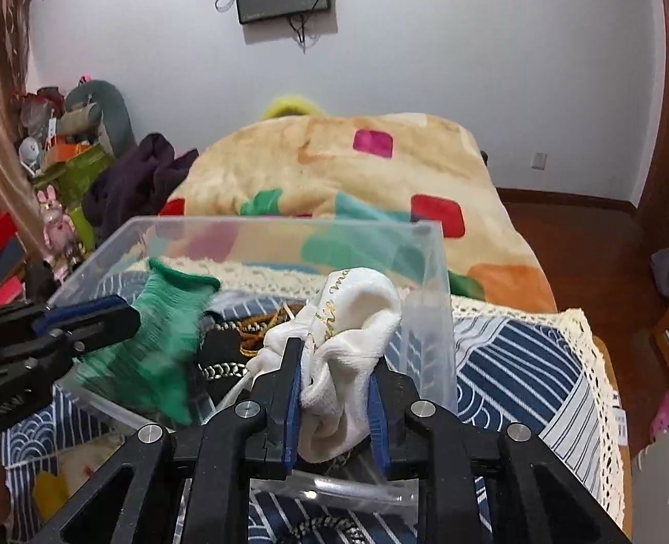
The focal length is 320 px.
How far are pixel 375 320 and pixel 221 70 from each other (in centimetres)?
156.3

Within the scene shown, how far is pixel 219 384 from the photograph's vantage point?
142 millimetres

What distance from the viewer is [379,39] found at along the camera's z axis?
1.10 meters

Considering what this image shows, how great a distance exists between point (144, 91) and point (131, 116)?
174 mm

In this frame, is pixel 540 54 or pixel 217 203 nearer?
pixel 217 203

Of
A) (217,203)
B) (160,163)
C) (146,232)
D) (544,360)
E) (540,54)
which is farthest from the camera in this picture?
(540,54)

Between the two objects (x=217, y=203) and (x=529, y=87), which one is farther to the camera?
(x=529, y=87)

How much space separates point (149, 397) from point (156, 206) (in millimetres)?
629

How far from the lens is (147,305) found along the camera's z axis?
17.0cm

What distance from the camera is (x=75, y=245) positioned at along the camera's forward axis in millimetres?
816

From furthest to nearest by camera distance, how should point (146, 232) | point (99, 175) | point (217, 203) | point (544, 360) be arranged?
point (99, 175) > point (217, 203) > point (146, 232) > point (544, 360)

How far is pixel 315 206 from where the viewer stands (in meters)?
0.49

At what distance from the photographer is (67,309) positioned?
0.395ft

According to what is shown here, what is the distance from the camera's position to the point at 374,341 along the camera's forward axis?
0.337 feet

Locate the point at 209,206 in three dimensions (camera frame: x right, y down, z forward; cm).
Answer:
(-24.6, -12.9, 58.8)

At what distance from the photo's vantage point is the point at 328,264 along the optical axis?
0.22 meters

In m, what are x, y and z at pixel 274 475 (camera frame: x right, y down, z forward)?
(-0.014, 0.048, 0.062)

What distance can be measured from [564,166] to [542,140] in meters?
0.23

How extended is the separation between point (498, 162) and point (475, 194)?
1.14m

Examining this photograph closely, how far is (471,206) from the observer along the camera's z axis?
0.49 metres

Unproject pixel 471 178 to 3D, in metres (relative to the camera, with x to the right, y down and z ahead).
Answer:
(0.282, -0.192, 0.591)

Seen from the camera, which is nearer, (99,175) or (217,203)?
(217,203)

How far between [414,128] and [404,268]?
1.907ft
